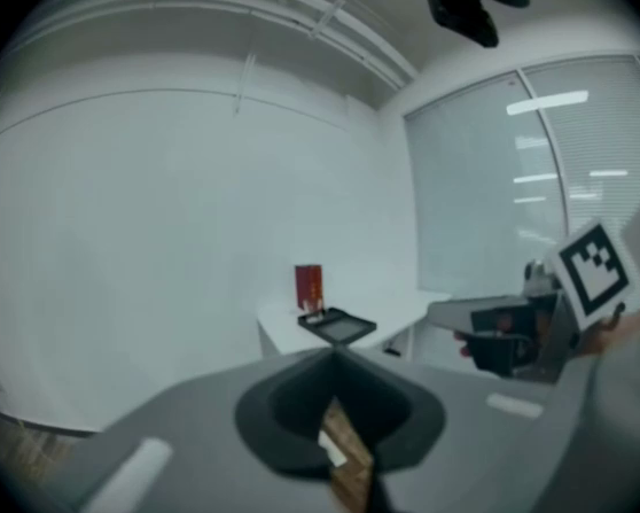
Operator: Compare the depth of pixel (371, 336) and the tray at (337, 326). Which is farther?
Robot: When pixel (371, 336) and the tray at (337, 326) are compared by camera distance, the farther is the tray at (337, 326).
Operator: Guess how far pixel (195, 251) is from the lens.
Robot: Pixel (195, 251) sits 77.1 centimeters from the camera.
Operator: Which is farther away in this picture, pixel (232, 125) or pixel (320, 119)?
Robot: Of pixel (232, 125) and pixel (320, 119), the more remote from the camera is pixel (320, 119).
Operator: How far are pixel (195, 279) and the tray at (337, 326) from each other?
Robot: The real-world distance between pixel (195, 279) and the tray at (337, 326) is approximately 73.0 centimeters.
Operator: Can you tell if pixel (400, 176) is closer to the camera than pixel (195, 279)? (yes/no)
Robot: no
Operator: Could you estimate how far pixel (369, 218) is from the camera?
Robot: From the look of it, pixel (369, 218) is 138.4 centimeters from the camera.
